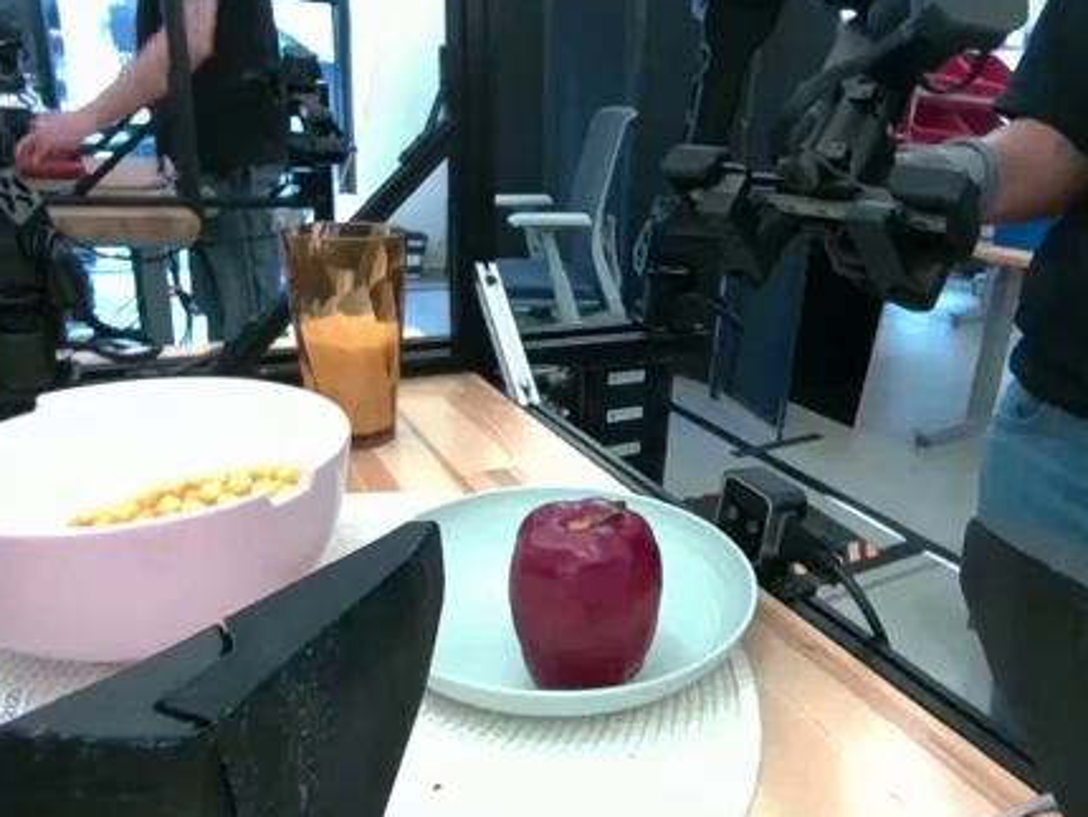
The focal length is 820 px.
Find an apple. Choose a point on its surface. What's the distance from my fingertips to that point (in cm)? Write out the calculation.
Where the fingertips would meet: pixel (706, 559), depth ~ 11.0 cm
Apple: pixel (585, 560), depth ~ 32.6 cm
Forward = object depth - fingertip depth = 32.6 - 11.0 = 21.6 cm
Right of the fingertips ~ -2.8 cm
Down from the fingertips ~ 3.8 cm
Total distance = sqrt(forward**2 + right**2 + down**2) = sqrt(21.6**2 + (-2.8)**2 + 3.8**2) = 22.1 cm
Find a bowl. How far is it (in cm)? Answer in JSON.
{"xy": [97, 595], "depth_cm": 31.1}
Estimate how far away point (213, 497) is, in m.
0.431
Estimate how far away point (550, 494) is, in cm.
50.4
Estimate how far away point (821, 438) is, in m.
3.416
